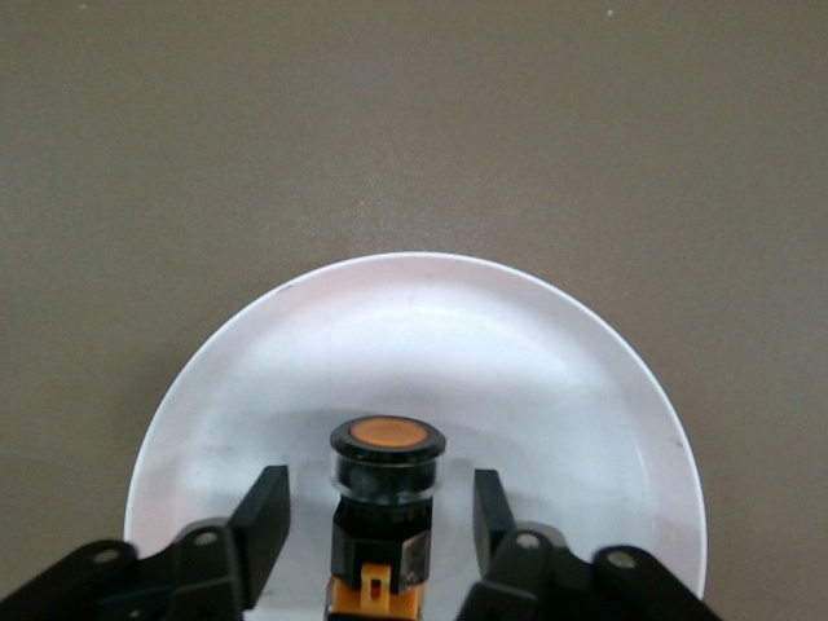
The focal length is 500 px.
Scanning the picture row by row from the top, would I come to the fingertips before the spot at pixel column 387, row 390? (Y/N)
N
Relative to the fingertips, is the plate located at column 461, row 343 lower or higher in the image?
higher
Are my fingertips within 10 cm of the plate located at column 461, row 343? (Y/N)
Y
